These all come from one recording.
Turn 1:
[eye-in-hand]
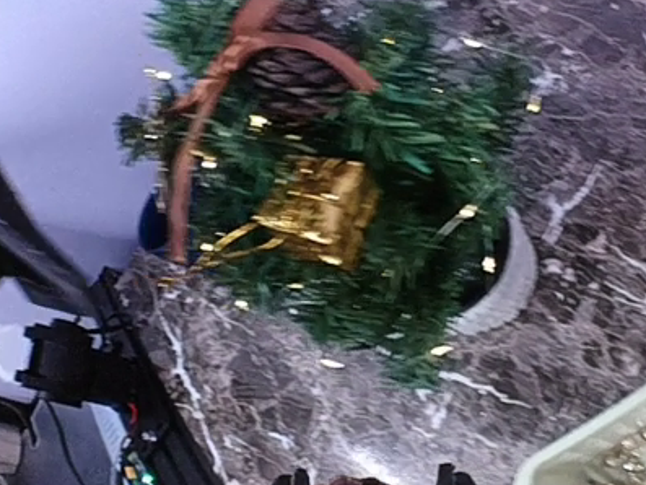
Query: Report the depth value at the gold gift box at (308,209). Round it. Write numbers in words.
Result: Nineteen centimetres.
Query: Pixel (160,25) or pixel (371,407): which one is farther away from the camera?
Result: Pixel (371,407).
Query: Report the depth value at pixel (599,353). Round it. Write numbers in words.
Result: Thirty-two centimetres.
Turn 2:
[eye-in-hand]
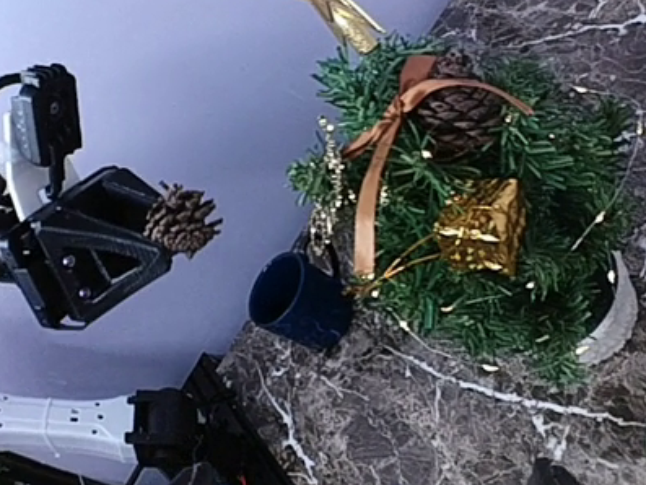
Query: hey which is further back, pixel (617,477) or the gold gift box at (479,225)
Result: Pixel (617,477).
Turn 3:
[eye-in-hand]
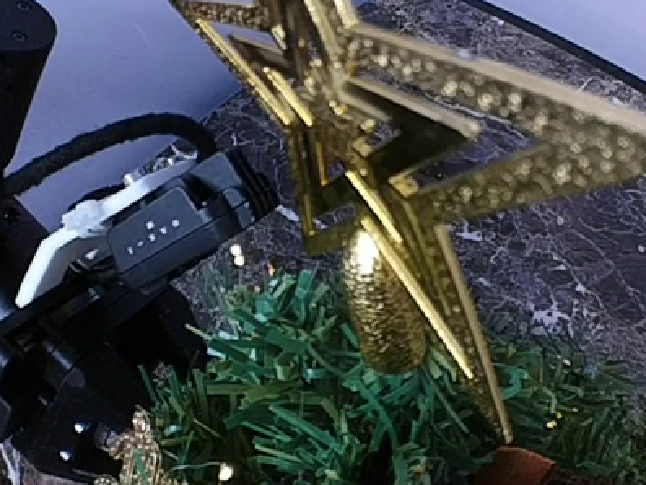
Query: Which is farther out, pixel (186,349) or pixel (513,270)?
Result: Pixel (513,270).
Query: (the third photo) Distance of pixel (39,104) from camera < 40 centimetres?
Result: No.
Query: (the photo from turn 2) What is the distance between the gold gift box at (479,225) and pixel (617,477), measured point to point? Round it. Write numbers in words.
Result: Twenty-five centimetres.
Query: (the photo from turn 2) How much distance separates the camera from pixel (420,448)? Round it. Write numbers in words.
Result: Forty-seven centimetres.
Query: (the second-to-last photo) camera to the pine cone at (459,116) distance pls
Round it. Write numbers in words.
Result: Twenty-three centimetres.
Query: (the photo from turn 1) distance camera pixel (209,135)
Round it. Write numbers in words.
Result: Nineteen centimetres.
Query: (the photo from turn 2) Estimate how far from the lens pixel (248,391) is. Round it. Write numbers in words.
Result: Seventy centimetres.
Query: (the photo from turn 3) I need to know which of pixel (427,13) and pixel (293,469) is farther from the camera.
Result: Pixel (427,13).
